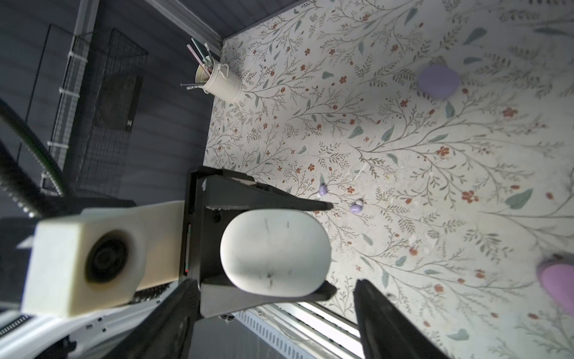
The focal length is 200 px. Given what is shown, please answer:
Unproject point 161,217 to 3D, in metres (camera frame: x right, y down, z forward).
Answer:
(-0.073, 0.024, 0.126)

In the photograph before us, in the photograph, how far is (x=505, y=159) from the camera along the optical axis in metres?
0.292

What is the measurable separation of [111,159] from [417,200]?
2.493 ft

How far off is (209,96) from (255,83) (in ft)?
0.870

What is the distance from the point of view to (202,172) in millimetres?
150

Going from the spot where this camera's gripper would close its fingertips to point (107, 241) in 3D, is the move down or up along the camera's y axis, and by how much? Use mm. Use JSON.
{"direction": "up", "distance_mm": 26}

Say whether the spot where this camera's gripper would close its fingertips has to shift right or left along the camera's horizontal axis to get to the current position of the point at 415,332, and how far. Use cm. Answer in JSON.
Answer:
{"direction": "right", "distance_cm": 4.2}

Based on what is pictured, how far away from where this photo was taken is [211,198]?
0.443 feet

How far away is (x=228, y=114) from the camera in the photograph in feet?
2.320

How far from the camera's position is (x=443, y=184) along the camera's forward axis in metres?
0.331

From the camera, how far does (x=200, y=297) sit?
0.411ft

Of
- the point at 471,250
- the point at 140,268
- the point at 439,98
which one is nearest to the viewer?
the point at 140,268

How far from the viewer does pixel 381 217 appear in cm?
37.8

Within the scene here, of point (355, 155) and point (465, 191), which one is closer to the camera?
point (465, 191)

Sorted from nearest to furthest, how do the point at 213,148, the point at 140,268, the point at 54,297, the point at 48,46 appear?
1. the point at 54,297
2. the point at 140,268
3. the point at 48,46
4. the point at 213,148

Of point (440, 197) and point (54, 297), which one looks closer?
point (54, 297)

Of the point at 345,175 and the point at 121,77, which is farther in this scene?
the point at 121,77

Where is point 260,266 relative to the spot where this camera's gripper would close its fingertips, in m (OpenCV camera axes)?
(-0.010, -0.006, 0.012)

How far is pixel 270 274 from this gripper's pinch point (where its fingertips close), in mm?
12

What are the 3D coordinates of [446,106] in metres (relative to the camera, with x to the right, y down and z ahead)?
(0.287, -0.111, 0.343)

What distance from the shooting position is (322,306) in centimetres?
42.5

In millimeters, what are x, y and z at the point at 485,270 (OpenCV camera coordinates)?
(300, 127, 290)

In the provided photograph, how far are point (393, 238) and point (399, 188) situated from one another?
3.38 inches

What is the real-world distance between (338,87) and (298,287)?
1.502 ft

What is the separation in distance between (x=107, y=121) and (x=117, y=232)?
0.576 meters

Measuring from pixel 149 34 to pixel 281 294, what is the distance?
81.9 centimetres

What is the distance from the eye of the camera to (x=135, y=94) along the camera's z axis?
502mm
